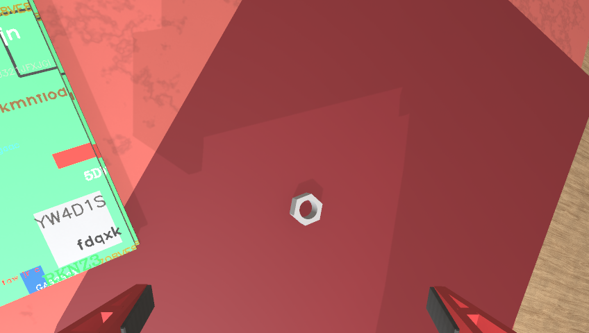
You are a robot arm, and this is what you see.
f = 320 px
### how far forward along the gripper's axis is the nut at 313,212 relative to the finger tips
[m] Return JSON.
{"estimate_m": 0.073}

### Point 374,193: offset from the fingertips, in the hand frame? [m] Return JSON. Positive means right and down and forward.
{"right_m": 0.053, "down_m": -0.001, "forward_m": 0.093}

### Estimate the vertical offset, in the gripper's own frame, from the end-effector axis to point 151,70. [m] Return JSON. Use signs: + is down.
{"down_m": -0.078}

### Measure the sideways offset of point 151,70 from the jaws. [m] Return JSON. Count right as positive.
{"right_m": -0.072}

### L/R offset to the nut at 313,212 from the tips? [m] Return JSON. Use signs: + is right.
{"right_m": 0.013}

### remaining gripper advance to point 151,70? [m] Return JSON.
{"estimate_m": 0.075}

